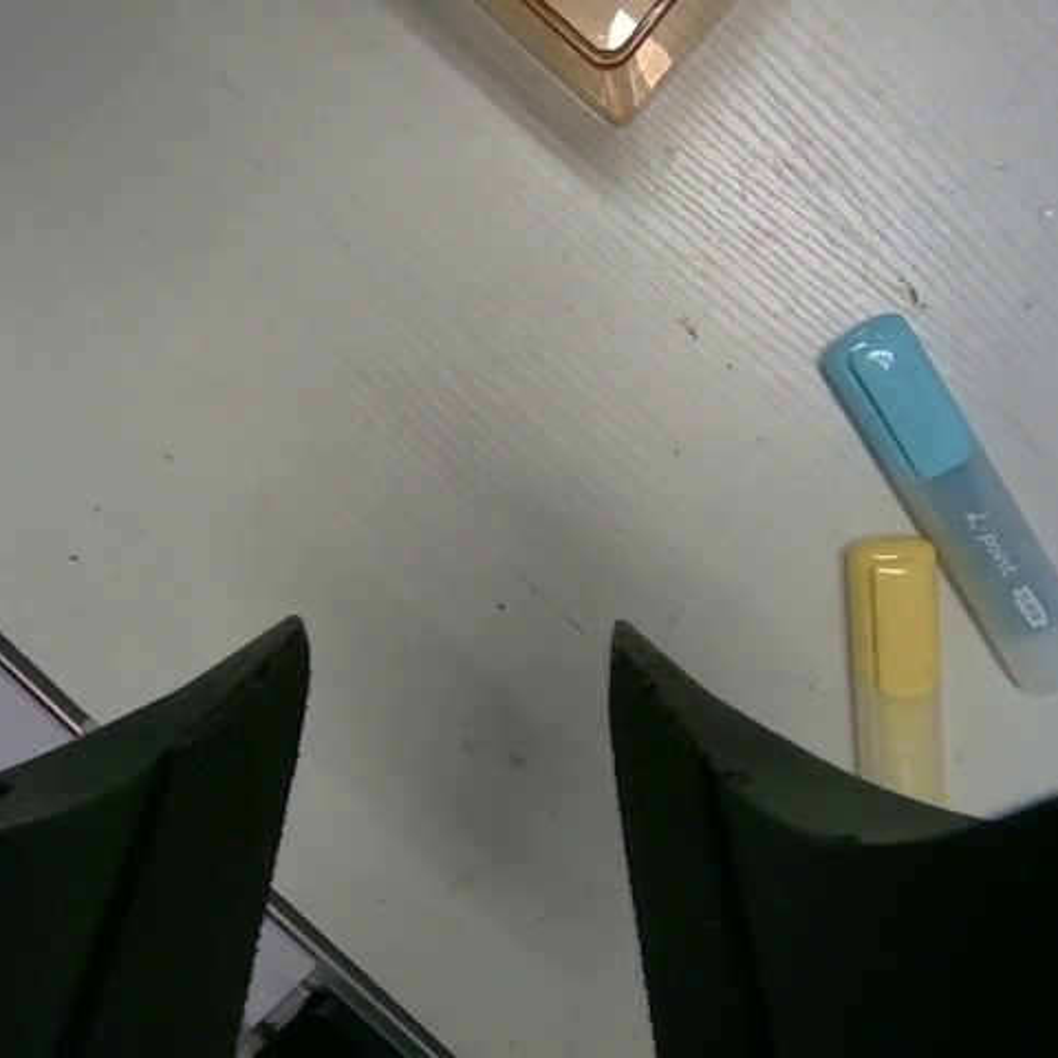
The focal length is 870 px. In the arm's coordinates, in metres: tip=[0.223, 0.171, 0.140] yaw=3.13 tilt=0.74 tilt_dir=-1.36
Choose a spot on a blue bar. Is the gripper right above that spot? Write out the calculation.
Blue bar: pixel (955, 497)
Spot straight below the gripper: (553, 527)
Gap right in the image ≈ 0.113 m
Gap up in the image ≈ 0.015 m
Image right, in the arm's axes = (cos(yaw), sin(yaw)) = (cos(3.13), sin(3.13)) = (-1.000, 0.012)
Image up, in the arm's axes = (-sin(yaw), cos(yaw)) = (-0.012, -1.000)
Move = gap right × image right + gap up × image up = 0.113 × (-1.000, 0.012) + 0.015 × (-0.012, -1.000) = (-0.113, -0.014) m
New position = tip + move = (0.223, 0.171) + (-0.113, -0.014) = (0.110, 0.157) m
Distance to move = √((-0.113)² + (-0.014)²) = 0.114 m
Lined up (within 0.02 m)? 0.114 ≥ 0.02, so no
